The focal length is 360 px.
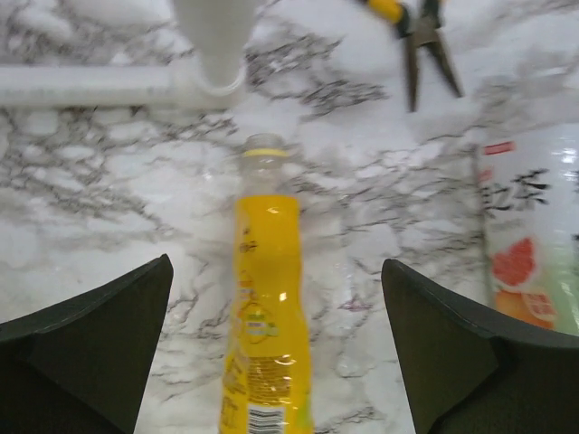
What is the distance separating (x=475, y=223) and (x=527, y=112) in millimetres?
105

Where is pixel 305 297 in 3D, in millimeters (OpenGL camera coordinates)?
(10, -61, -286)

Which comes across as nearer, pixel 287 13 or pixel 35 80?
pixel 35 80

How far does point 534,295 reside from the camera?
25.0 cm

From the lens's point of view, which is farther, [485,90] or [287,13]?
[485,90]

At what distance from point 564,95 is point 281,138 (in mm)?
248

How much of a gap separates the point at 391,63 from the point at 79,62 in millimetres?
232

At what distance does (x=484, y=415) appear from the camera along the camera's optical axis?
0.073 meters

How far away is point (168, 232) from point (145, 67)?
0.116m

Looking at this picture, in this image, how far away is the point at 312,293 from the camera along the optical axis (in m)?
0.287

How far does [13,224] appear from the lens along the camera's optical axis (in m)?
0.253

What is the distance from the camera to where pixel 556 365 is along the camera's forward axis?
5.2cm

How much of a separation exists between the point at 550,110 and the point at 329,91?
0.195 m

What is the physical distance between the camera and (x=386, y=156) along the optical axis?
0.936 feet

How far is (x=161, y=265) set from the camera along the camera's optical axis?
0.448 ft

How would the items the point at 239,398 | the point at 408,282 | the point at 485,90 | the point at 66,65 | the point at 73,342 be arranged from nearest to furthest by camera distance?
the point at 73,342 < the point at 408,282 < the point at 239,398 < the point at 66,65 < the point at 485,90

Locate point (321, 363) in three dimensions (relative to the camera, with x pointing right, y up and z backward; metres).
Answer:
(0.024, -0.118, -0.293)

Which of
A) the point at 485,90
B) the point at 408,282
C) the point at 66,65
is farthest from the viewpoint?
the point at 485,90

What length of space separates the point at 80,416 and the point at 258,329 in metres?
0.133

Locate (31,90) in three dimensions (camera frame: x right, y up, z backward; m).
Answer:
(-0.167, 0.084, -0.225)

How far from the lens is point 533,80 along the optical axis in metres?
0.297

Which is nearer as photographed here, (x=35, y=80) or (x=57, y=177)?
(x=35, y=80)

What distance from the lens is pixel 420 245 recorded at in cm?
29.6
